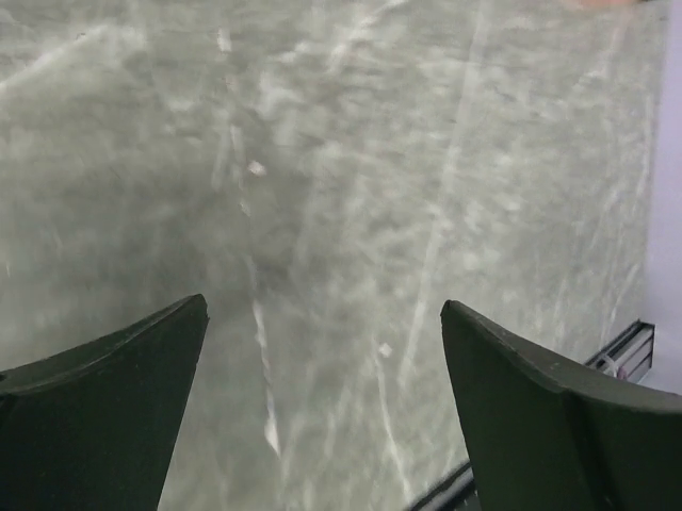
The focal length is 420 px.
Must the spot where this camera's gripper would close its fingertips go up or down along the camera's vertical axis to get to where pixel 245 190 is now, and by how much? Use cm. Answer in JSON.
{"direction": "up", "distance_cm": 5.0}

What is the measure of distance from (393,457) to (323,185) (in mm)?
197

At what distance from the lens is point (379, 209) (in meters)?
0.254

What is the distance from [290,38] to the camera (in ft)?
0.666

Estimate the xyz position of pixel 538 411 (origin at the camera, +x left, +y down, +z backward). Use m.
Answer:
(-0.037, 0.028, -0.076)

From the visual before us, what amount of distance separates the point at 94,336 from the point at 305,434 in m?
0.129

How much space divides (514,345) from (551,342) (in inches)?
14.88

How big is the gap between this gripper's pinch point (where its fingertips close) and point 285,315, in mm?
77

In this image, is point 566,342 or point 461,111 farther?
point 566,342

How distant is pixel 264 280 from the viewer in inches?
8.32

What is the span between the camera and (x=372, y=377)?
0.882 feet

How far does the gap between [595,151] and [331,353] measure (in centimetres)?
37.5

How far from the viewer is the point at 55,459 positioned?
7.2 centimetres

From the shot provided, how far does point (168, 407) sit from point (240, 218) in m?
0.101

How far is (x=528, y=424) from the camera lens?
0.265 feet

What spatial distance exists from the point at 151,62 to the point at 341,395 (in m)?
0.200

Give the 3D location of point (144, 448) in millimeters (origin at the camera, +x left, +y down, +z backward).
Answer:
(49, 48, -105)

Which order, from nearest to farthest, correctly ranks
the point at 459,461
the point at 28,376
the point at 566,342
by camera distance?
the point at 28,376 → the point at 459,461 → the point at 566,342

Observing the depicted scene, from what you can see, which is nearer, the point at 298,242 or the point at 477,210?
the point at 298,242

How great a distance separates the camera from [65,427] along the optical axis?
0.075 m

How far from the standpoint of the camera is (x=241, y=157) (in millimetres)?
195

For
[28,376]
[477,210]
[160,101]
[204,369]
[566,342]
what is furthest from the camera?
[566,342]

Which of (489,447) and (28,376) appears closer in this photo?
(28,376)

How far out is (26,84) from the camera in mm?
143

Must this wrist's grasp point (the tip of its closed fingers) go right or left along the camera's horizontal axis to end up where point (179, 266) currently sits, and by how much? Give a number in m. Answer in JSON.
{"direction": "left", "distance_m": 0.065}

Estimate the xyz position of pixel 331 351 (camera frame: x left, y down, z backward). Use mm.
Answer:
(5, 55, -245)

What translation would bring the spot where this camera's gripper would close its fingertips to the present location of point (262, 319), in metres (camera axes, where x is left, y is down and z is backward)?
(0.033, 0.014, -0.064)
